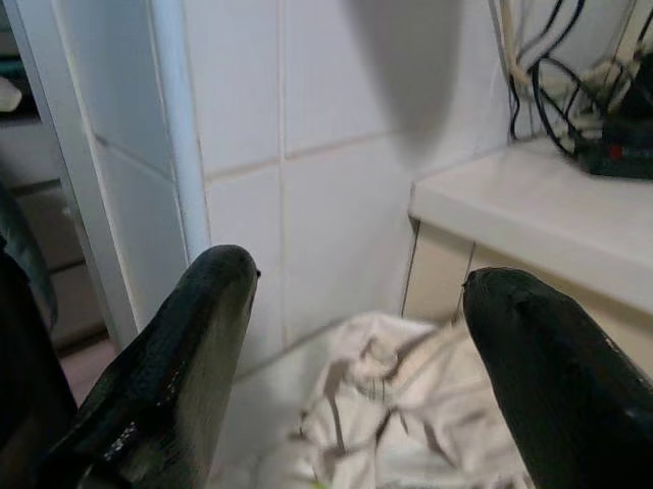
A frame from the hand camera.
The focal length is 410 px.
### Quick sanity check: point 476,141 more than 20 cm out from the camera?
Yes.

### Quick one: point 117,246 nearer the lens than point 418,425?
No.

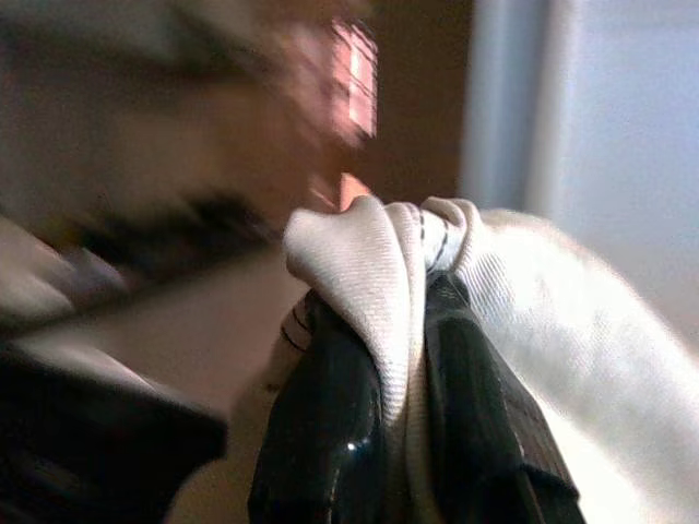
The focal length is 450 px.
### Quick sanity check: point 416,350 more than 12 cm out from the camera?
No.

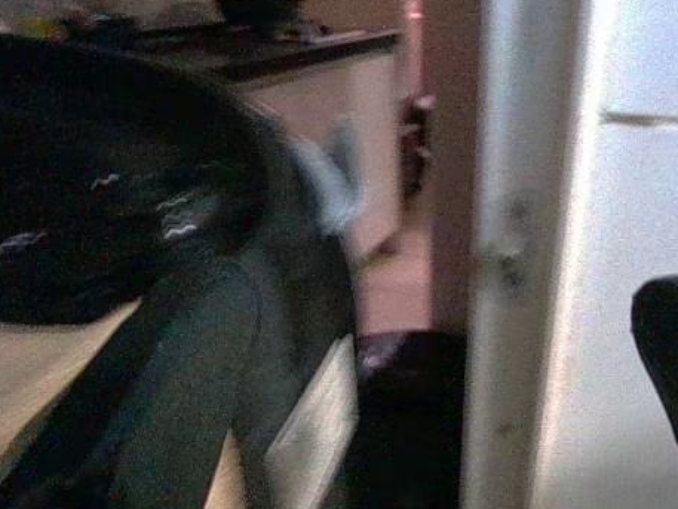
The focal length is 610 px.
### Quick sanity check: point 580,229 more than 10 cm out from the camera?
Yes.

